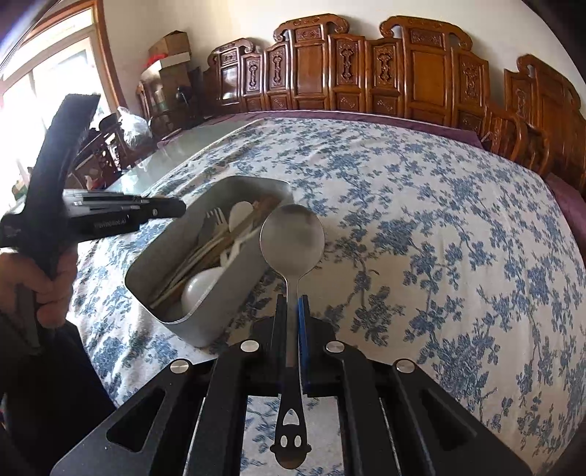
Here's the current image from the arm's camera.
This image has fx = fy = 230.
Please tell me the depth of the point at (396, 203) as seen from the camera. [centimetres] 29.4 centimetres
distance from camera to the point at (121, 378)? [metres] 0.163 metres
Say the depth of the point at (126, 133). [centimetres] 136.0 centimetres
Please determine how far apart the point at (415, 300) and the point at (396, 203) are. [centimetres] 15.5 centimetres
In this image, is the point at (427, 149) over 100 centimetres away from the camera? Nope
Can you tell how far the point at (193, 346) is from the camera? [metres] 0.192 metres
